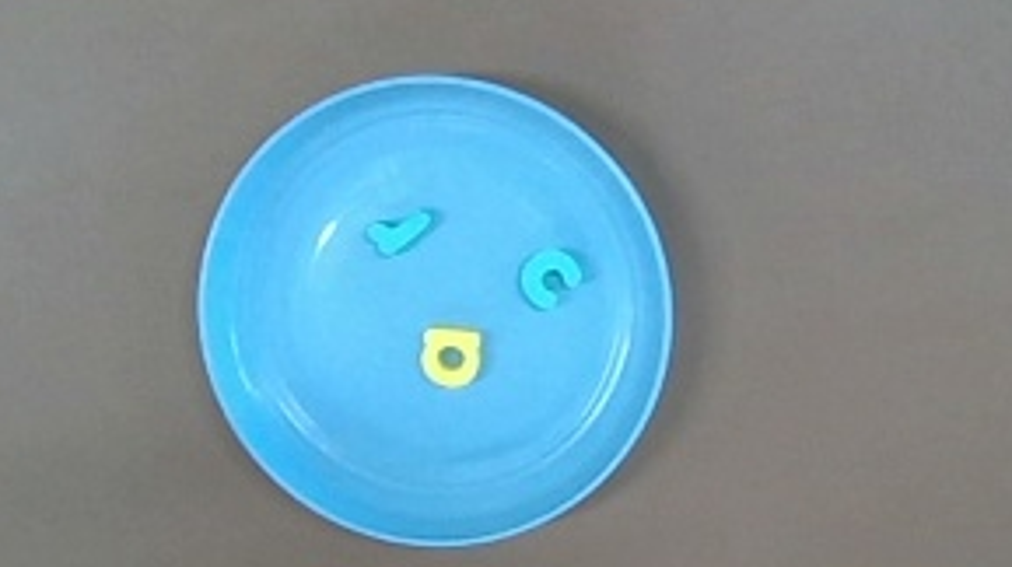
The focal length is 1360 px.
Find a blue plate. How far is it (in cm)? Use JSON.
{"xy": [435, 288], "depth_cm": 57.9}
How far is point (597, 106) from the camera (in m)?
0.568
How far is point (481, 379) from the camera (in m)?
0.583
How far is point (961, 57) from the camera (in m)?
0.553
